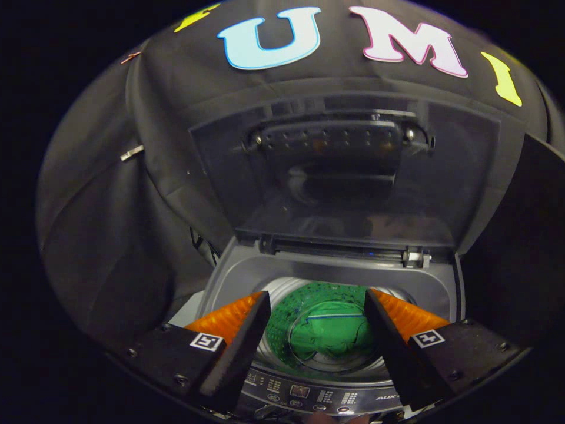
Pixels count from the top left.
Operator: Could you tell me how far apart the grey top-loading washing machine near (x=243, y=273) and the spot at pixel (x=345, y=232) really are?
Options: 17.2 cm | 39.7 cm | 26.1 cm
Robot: 17.2 cm
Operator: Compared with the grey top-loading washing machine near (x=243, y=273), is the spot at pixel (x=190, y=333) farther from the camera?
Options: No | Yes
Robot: No
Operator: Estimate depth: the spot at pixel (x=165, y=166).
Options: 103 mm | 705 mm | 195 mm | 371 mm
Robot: 705 mm
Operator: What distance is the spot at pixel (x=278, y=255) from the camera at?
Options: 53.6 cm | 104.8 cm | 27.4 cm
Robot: 27.4 cm
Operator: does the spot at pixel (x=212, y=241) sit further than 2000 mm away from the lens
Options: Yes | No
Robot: No
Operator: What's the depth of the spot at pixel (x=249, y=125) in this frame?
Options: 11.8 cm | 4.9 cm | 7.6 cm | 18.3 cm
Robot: 18.3 cm
